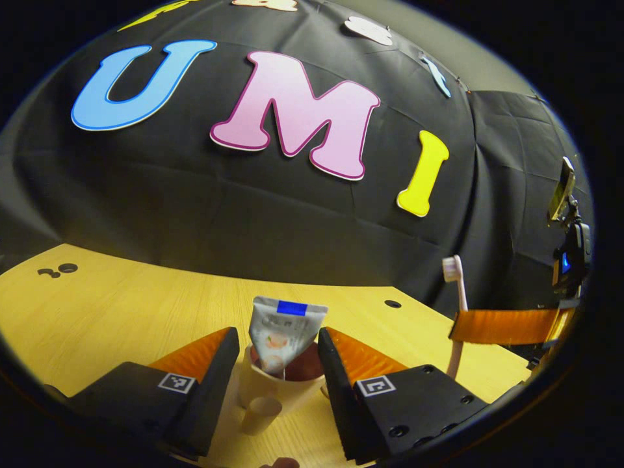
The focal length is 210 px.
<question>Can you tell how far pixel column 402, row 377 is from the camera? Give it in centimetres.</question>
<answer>It's roughly 6.6cm from the lens.</answer>
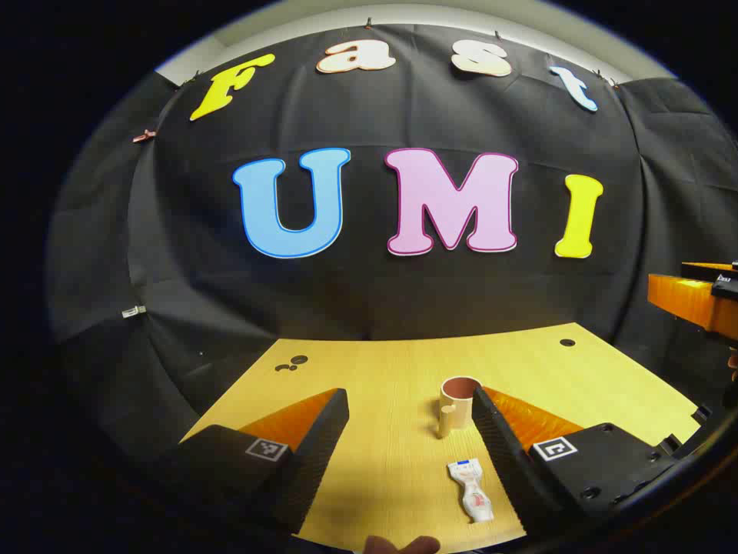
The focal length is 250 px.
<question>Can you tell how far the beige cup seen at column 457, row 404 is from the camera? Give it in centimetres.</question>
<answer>It's roughly 33.8cm from the lens.</answer>
